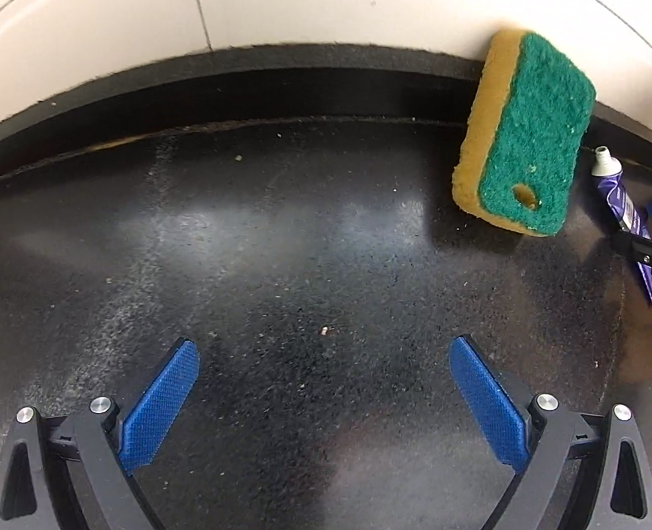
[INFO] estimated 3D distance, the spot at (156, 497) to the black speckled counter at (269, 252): 13cm.
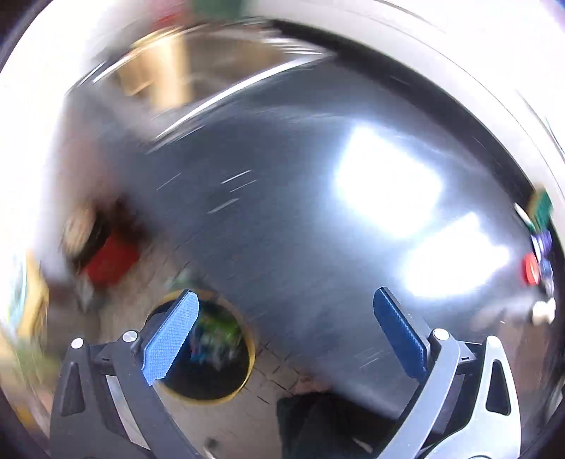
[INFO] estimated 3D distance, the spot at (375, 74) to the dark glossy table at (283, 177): 34cm.
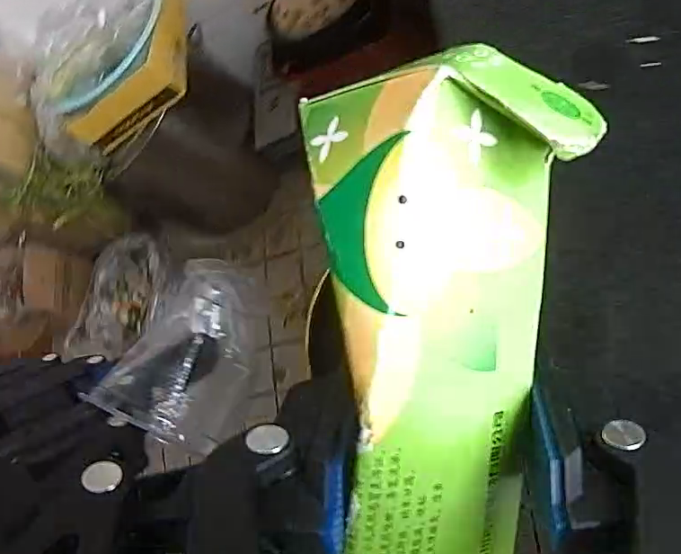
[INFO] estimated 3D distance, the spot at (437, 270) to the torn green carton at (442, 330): 1cm.
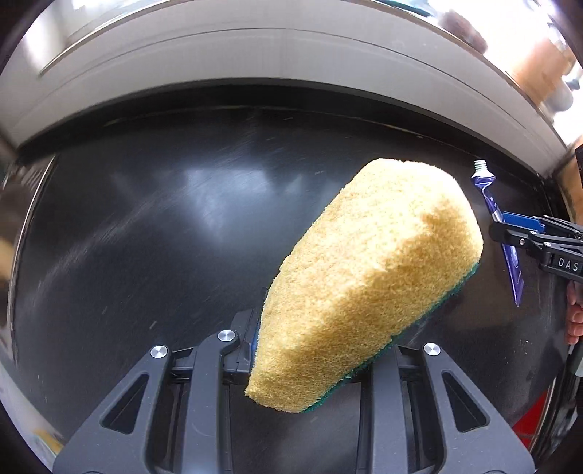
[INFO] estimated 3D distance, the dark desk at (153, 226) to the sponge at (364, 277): 19cm.
